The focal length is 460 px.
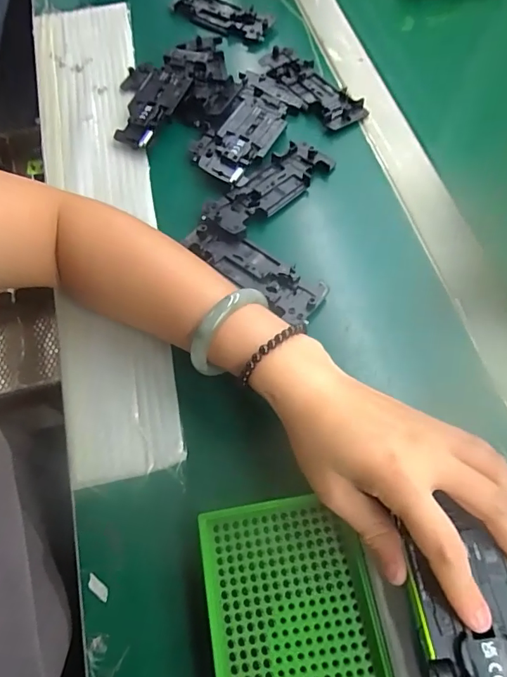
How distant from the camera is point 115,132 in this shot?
442 millimetres

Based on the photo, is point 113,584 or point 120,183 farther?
point 120,183

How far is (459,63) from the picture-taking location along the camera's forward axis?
56.9 cm

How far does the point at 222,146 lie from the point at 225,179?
0.035 m

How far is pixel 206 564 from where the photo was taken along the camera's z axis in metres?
0.272

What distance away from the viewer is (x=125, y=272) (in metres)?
0.308

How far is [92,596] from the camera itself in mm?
277

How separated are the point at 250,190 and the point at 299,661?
0.341 metres

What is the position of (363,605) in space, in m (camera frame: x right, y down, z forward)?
(0.061, 0.150, 0.261)

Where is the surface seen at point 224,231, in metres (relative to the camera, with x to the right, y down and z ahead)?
(-0.026, -0.088, 0.384)

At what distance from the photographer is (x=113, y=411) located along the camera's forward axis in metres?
0.323

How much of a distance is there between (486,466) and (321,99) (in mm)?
373

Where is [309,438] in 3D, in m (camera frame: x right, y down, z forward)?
(0.030, 0.055, 0.253)

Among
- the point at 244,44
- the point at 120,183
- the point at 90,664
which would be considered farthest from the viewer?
the point at 244,44

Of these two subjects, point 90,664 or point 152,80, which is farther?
point 152,80

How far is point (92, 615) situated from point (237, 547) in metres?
0.096

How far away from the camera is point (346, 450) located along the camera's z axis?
9.43 inches

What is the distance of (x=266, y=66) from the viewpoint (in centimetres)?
47.9

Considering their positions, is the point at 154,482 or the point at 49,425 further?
the point at 49,425

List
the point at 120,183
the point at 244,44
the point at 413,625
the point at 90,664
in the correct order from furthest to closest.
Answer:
the point at 244,44 > the point at 120,183 > the point at 90,664 > the point at 413,625

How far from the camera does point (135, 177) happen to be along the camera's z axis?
42.1 centimetres

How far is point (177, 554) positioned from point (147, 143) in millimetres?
350

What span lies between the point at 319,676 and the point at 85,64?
0.577 metres
